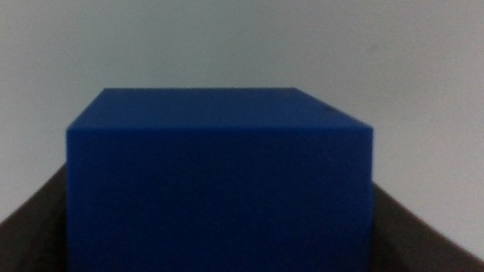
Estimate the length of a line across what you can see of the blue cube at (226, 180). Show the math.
Physical size ≈ 5.4 cm
Opposite edges: (67, 180), (370, 180)
Size in the image = 370 − 67 = 303 px
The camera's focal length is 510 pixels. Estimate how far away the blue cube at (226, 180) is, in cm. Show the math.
Distance = focal length × physical size ÷ size in the image = 510 × 5.4 ÷ 303 = 9.1 cm
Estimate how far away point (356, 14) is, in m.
0.176
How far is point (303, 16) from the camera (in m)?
0.176
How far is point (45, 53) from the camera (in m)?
0.179
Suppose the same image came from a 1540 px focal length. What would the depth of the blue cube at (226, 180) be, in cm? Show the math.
Distance = focal length × physical size ÷ size in the image = 1540 × 5.4 ÷ 303 = 27.4 cm
